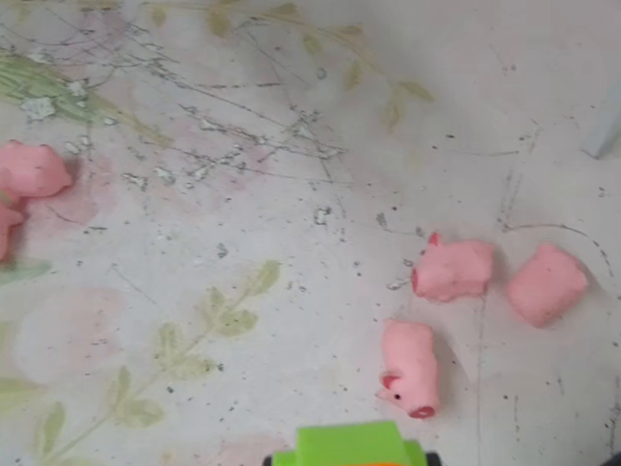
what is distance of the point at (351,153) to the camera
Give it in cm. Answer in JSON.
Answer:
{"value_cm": 34.4}
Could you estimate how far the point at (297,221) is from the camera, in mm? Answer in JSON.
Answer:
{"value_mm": 325}
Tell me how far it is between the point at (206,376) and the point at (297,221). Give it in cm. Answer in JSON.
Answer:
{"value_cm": 10.2}
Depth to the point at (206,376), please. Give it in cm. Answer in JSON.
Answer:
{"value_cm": 28.6}
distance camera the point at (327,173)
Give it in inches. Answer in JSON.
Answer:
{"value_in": 13.3}
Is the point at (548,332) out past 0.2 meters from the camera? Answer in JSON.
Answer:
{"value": true}
